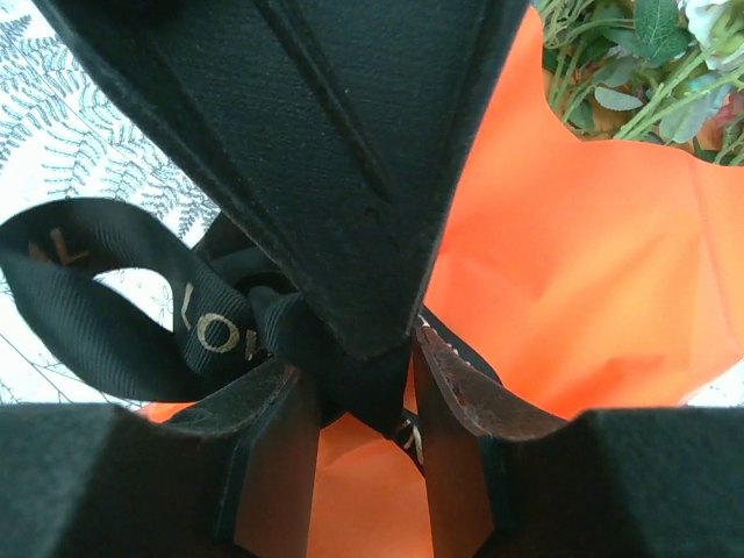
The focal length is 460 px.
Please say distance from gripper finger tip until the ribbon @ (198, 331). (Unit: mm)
Approx. 53 mm
